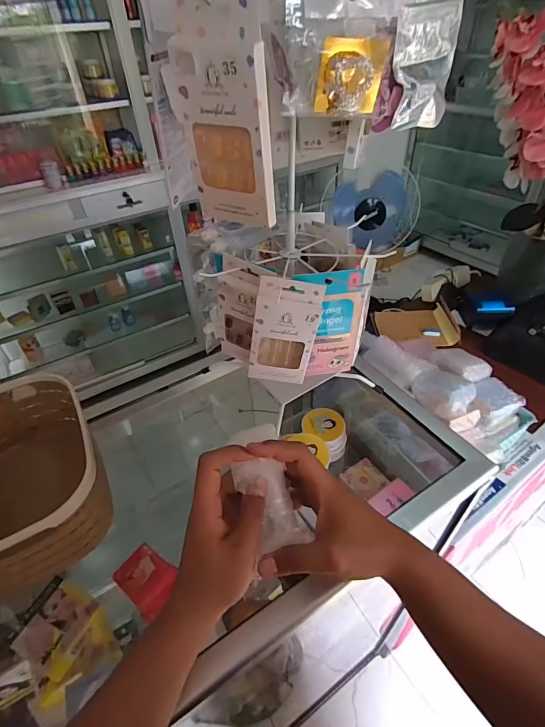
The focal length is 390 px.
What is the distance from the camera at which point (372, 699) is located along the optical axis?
111.1 centimetres

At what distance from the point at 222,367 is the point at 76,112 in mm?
1508

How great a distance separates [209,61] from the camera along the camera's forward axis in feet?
0.825

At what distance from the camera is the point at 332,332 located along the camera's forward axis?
458 mm

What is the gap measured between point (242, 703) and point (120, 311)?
1582 mm

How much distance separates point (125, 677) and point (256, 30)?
441 millimetres

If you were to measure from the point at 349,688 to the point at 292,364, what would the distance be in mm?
1188

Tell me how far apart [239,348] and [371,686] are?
47.58 inches

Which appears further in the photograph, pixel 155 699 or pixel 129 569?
pixel 129 569

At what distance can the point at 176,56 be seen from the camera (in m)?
0.260

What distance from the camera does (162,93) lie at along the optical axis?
0.302 m

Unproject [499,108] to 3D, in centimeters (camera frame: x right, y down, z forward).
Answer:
(55.2, -62.1, 94.0)

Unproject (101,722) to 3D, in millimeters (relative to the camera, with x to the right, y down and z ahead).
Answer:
(-116, 244, 262)

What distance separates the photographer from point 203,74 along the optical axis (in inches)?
10.16

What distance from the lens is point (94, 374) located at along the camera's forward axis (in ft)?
6.330

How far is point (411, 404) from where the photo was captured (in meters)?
0.551

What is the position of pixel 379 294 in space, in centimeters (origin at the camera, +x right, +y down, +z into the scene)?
(72.7, -47.0, 261.9)

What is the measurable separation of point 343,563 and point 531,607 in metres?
1.445

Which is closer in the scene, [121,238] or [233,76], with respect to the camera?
[233,76]

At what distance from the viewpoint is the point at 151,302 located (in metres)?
1.950

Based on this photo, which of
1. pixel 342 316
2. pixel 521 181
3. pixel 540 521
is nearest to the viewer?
pixel 342 316

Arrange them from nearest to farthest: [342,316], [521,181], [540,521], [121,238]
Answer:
1. [342,316]
2. [521,181]
3. [540,521]
4. [121,238]

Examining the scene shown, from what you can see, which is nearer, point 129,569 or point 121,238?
point 129,569
